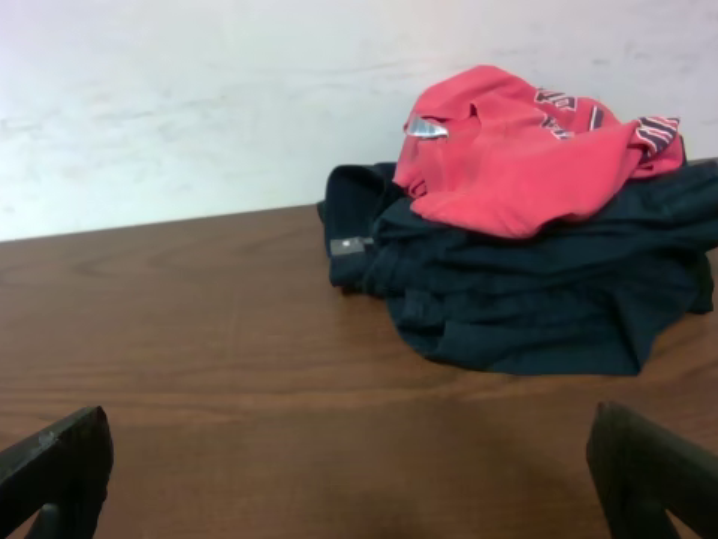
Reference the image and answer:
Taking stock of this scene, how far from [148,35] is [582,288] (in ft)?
1.637

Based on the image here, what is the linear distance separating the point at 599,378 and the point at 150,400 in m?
0.312

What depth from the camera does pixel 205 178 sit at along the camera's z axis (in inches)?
23.65

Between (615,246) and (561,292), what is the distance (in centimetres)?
4.7

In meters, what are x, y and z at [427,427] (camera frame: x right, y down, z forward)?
(0.042, 0.098, 0.302)

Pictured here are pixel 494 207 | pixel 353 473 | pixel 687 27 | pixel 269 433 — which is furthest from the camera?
pixel 687 27

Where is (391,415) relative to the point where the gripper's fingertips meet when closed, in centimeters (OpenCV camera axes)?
(2.3, 5.9, 21.8)

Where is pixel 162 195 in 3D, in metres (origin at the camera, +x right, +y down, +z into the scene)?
(-0.251, -0.095, 0.611)

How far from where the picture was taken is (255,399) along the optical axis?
0.340 meters

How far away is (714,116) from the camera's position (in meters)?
0.572

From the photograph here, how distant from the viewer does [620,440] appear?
8.4cm

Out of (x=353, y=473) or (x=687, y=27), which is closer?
(x=353, y=473)

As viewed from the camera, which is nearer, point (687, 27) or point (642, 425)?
point (642, 425)

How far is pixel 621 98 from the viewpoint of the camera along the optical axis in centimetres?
55.8

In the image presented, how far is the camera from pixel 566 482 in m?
0.261

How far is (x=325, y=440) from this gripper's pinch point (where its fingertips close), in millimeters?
220

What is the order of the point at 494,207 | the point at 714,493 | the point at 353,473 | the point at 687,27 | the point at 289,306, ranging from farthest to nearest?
the point at 687,27
the point at 289,306
the point at 494,207
the point at 353,473
the point at 714,493

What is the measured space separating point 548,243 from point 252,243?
326 mm

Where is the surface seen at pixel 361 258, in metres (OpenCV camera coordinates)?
(0.002, -0.009, 0.406)

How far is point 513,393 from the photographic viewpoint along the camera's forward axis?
1.043ft

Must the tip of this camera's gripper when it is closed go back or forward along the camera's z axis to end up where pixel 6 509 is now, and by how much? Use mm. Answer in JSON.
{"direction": "back", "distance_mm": 27}

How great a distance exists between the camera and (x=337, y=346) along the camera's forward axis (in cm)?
37.8

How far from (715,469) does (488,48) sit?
0.541 m

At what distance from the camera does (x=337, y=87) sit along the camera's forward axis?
0.546m

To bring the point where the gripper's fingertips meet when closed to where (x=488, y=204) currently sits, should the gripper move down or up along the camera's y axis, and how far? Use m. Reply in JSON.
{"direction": "up", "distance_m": 0.080}

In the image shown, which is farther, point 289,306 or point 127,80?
point 127,80

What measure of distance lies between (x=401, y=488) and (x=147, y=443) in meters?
0.170
